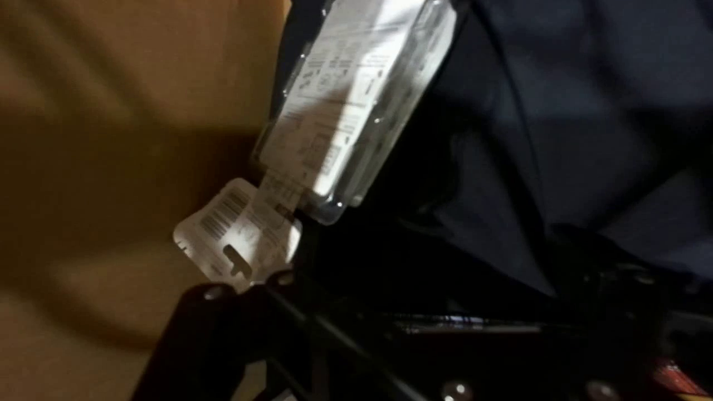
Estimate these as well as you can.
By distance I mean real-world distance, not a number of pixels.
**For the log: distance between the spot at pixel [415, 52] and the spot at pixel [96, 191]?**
roughly 6.0 inches

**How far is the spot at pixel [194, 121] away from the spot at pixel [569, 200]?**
roughly 7.4 inches

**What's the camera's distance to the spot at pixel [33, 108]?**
roughly 6.2 inches

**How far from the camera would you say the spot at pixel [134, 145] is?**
roughly 7.7 inches

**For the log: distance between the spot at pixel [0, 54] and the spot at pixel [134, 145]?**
roughly 2.3 inches

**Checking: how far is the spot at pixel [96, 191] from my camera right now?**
roughly 7.2 inches

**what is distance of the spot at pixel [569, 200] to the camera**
roughly 6.6 inches

